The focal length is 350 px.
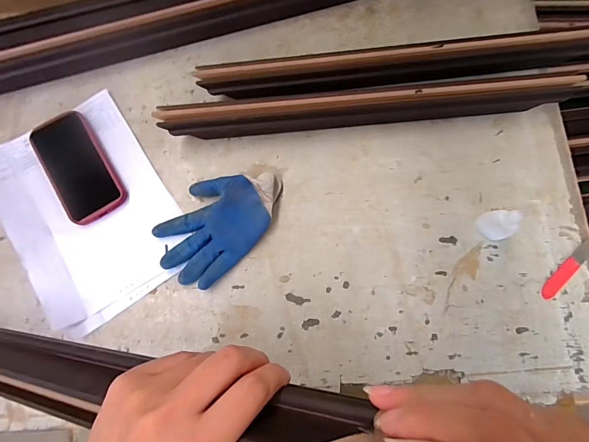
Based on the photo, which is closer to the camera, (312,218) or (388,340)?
(388,340)

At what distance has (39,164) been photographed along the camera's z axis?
1.666ft

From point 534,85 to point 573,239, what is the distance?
0.730 ft

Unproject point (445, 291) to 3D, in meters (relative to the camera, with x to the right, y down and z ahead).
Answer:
(0.204, 0.096, 0.465)

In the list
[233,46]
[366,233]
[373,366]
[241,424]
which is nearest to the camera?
[241,424]

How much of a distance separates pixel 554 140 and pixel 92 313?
2.329ft

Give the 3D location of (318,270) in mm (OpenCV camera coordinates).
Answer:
(32, 69, 474)

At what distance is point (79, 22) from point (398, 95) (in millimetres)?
499

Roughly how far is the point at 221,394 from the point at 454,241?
1.333 feet

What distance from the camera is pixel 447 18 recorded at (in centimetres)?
57.8

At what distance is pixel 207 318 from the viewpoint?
0.460m

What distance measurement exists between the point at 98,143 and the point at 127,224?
136 mm

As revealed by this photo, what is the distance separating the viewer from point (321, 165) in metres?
0.514

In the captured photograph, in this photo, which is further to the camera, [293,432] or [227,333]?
[227,333]

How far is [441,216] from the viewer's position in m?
0.490

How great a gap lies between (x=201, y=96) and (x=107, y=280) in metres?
0.306

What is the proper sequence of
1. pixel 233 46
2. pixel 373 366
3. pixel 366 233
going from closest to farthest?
pixel 373 366, pixel 366 233, pixel 233 46

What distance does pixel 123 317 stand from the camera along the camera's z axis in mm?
462

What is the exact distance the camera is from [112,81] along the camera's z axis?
56.3 cm

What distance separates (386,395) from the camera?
16.7 cm

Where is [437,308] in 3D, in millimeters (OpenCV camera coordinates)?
(191, 117, 459)

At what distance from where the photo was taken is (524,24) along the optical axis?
0.573 meters

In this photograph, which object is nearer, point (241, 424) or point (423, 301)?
point (241, 424)
